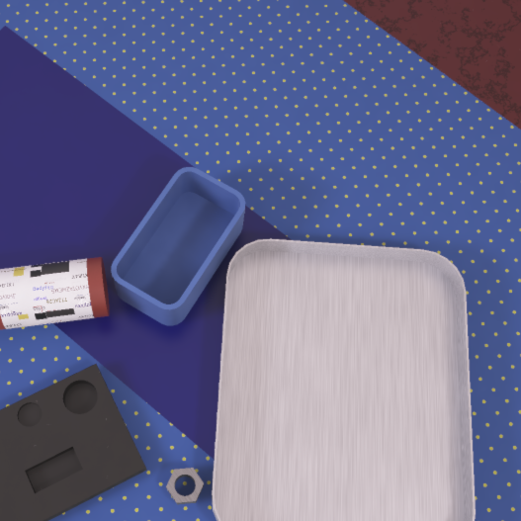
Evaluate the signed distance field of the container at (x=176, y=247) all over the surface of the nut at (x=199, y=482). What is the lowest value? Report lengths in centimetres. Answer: 15.2
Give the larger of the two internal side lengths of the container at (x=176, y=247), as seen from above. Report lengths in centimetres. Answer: 14.3
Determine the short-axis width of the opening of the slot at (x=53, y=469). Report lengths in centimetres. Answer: 2.5
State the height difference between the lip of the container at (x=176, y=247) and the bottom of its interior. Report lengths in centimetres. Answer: 4.9
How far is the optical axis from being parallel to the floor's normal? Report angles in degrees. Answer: 22
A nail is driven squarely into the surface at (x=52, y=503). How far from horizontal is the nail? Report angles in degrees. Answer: 90
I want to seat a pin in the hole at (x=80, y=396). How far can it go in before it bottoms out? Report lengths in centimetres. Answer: 1.3
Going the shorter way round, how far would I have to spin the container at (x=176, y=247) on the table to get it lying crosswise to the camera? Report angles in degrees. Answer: 60
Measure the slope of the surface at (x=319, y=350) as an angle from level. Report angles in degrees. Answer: 0
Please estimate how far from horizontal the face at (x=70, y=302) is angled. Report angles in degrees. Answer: 42
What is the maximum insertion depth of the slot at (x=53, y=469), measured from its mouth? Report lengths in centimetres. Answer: 1.0
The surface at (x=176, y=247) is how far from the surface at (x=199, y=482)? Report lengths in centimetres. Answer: 25.5
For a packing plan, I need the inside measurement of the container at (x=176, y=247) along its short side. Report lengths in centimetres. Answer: 7.4
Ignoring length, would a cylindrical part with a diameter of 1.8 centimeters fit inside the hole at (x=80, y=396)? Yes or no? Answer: yes
